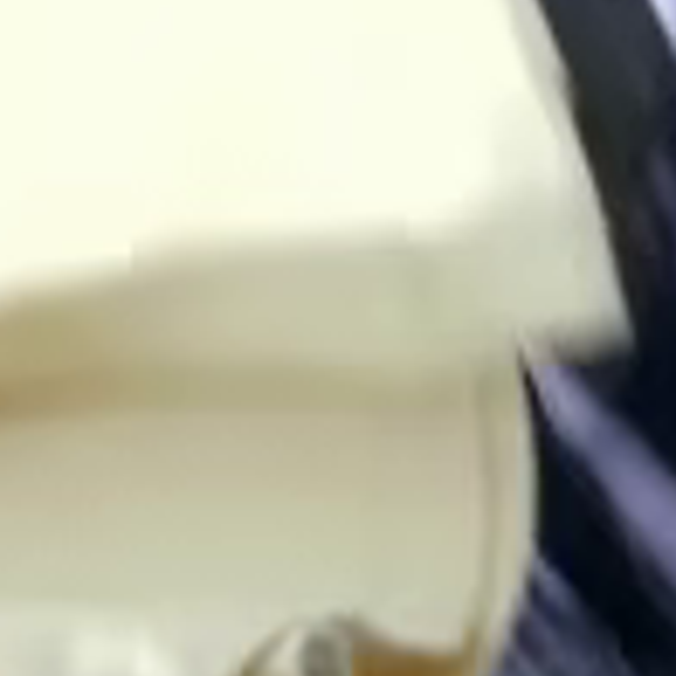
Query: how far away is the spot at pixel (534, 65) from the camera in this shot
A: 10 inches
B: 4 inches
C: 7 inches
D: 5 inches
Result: C
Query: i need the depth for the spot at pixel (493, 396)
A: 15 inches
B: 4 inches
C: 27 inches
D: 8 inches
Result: D
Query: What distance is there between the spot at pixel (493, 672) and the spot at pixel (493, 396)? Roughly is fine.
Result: 2 inches
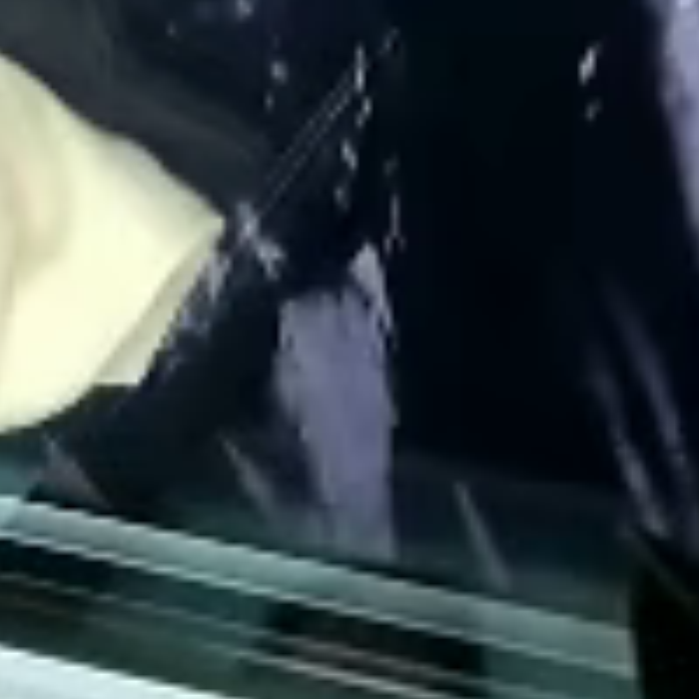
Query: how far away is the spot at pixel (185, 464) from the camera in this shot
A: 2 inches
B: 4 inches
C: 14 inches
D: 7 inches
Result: C
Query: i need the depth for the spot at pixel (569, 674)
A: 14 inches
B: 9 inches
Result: A
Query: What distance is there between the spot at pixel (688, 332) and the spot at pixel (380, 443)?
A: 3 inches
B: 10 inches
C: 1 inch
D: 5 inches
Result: A
